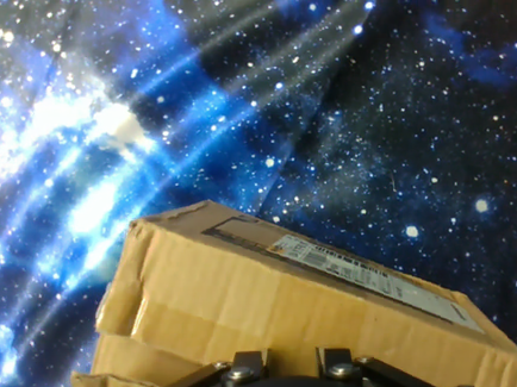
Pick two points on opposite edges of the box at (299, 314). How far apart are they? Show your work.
Actual span: about 22.5 cm
Endpoints: (98, 312), (485, 316)
Span in pixels = sqrt((485 - 98)^2 + (316 - 312)^2) = 387 px
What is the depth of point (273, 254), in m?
0.300
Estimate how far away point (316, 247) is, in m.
0.370
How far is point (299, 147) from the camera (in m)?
0.400
